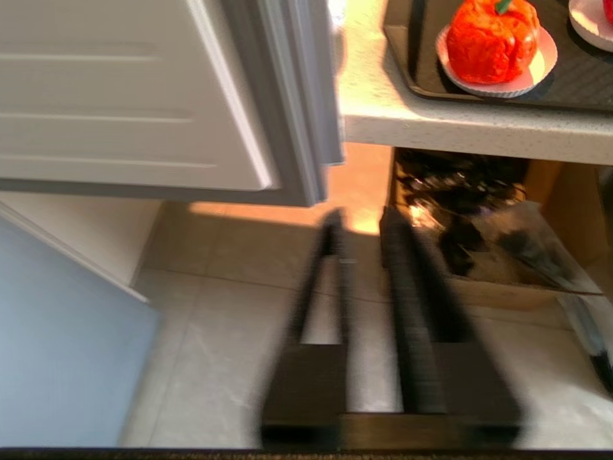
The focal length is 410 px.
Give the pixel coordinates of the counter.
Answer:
[527, 135]

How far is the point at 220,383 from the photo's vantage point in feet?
3.633

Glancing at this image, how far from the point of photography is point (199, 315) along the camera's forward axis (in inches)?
47.11

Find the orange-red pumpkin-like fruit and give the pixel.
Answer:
[491, 40]

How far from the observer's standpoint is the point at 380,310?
111.5cm

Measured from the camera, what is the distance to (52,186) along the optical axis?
434 millimetres

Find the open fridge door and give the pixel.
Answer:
[278, 128]

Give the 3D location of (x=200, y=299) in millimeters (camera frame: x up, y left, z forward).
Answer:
(-203, 304, 1218)

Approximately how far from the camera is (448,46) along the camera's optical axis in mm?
370

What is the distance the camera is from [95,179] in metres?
0.405

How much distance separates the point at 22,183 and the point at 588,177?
1031mm

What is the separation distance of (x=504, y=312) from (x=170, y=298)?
0.946 meters

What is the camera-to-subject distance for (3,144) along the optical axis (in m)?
0.371

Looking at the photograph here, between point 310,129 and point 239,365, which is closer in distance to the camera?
point 310,129

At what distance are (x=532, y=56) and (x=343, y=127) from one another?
0.588 feet

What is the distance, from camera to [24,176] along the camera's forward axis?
1.374 ft

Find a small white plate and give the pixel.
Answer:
[539, 70]

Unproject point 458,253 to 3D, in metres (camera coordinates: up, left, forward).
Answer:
(-0.063, -0.403, 1.072)

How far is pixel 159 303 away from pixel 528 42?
3.763 ft
